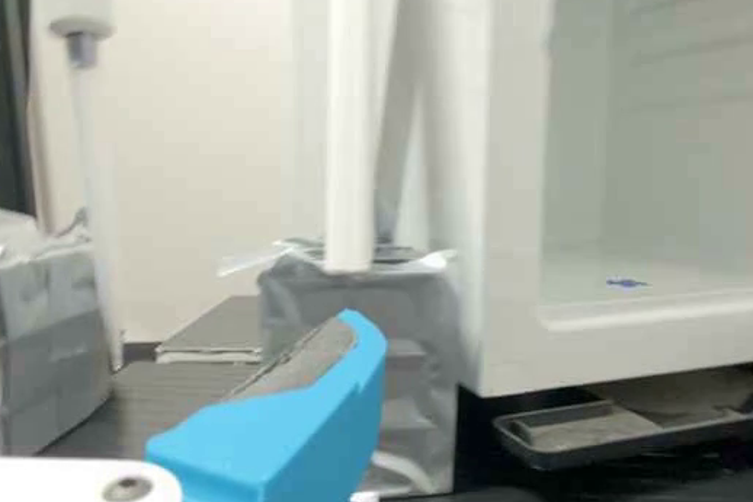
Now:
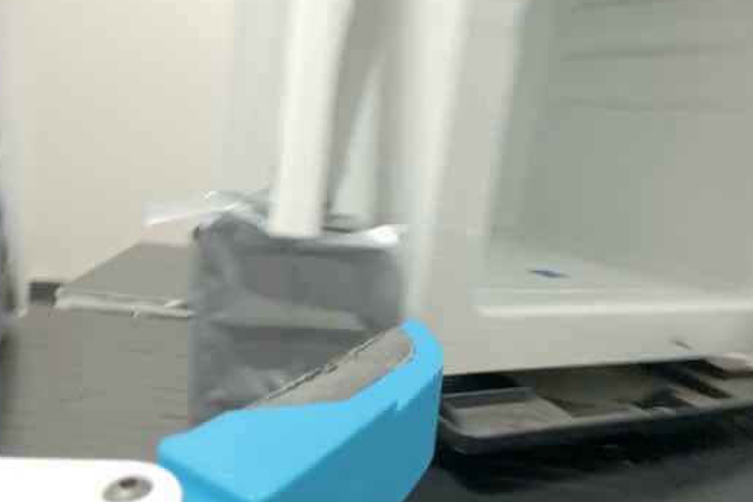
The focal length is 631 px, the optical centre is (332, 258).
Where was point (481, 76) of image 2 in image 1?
[513, 99]
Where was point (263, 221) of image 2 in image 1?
[321, 260]
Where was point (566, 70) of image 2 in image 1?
[627, 77]
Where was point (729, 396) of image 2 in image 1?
out of view
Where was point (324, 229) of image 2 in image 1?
[378, 261]
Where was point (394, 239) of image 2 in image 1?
[444, 263]
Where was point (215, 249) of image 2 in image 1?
[277, 291]
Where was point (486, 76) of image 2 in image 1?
[518, 98]
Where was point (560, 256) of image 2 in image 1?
[642, 265]
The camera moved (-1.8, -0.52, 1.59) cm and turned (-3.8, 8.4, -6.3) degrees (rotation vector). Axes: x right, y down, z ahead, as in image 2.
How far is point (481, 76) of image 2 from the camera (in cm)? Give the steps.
Match in image 1: (513, 99)
Lens distortion: small
Without the rotation = (513, 99) rotated by (3.8, -8.4, 6.3) degrees = (437, 75)
Disparity in x = 437 − 481 = -44 px
Pixels from centre = 437 − 332 = 105 px
Depth = (focal length × move right − pixels from centre × move ahead) ÷ disparity = (631 × (-1.8) − 105 × 1.59) ÷ (-44) = (-1135.8 − 166.95) ÷ (-44) = -1302.75 ÷ (-44) = 29.6 cm
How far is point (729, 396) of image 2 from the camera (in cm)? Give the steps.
Match in image 1: out of view, so can't triangulate
Depth ≈ 41.1 cm
